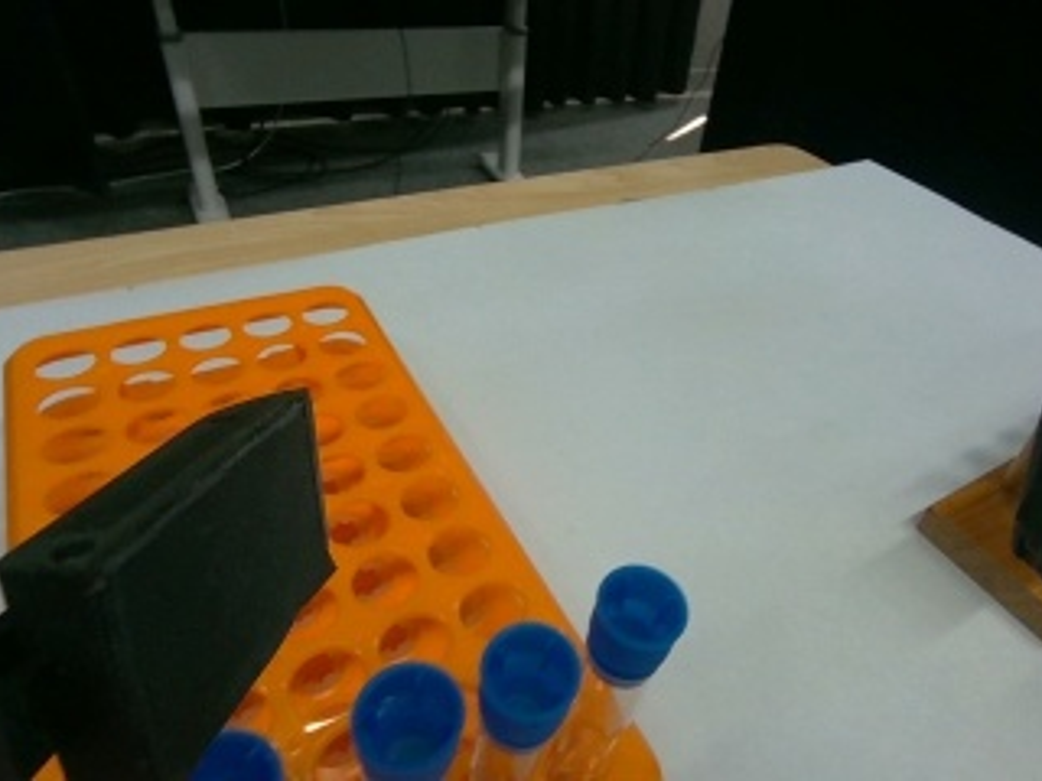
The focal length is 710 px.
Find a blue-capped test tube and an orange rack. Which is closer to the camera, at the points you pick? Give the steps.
Blue-capped test tube: at (408, 707), depth ≈ 10.6 cm
Orange rack: at (437, 580), depth ≈ 20.1 cm
Compare the depths: 10.6 < 20.1
Closer: blue-capped test tube
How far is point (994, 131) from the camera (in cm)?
105.2
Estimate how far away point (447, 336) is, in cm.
36.9
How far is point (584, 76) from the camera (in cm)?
240.8
